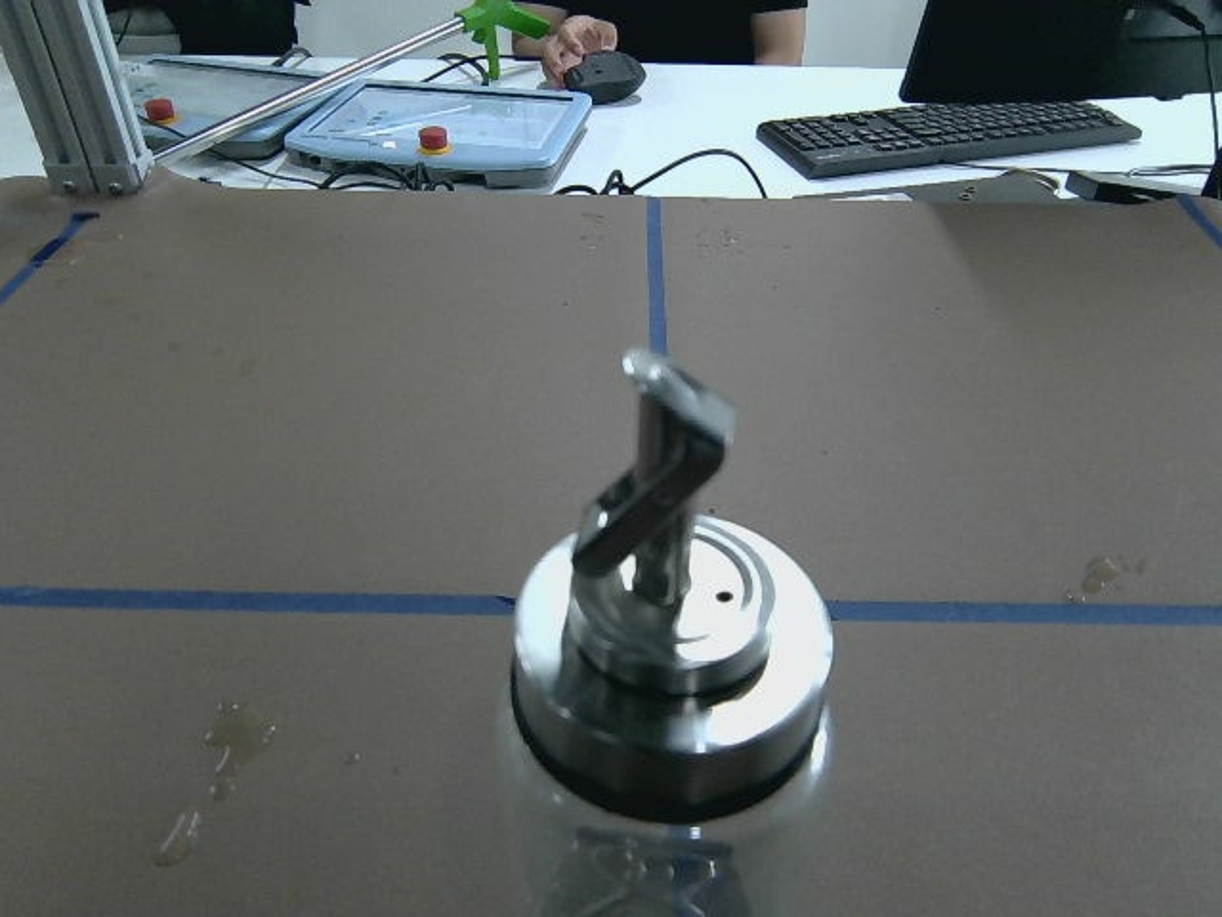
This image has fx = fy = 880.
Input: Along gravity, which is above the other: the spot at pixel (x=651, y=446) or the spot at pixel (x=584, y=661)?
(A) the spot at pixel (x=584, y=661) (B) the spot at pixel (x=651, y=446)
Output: (B)
